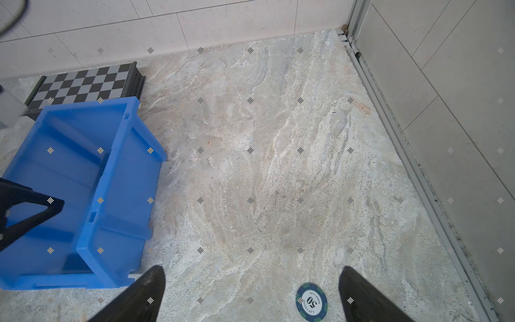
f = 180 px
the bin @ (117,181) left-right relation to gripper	left
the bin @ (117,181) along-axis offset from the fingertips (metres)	0.15
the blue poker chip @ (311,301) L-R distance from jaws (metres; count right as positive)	+0.08
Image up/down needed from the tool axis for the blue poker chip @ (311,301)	down
